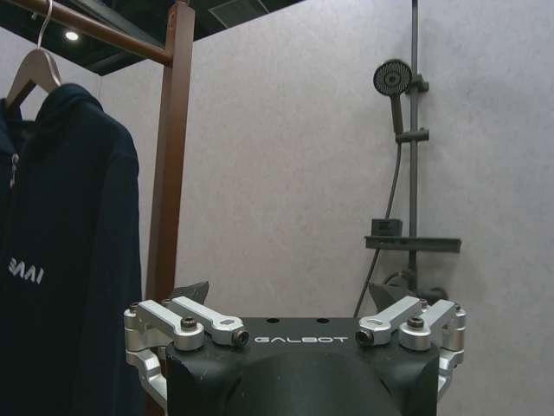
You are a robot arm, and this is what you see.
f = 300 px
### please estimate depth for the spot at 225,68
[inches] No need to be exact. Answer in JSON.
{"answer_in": 54}

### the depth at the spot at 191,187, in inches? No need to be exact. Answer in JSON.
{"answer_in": 53}

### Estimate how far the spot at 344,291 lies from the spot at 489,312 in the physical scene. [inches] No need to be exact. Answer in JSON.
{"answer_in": 15}

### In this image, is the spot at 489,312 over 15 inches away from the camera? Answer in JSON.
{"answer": true}

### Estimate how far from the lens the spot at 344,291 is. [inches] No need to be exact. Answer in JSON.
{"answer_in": 38}

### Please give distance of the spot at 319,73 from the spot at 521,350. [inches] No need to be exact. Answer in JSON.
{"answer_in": 40}

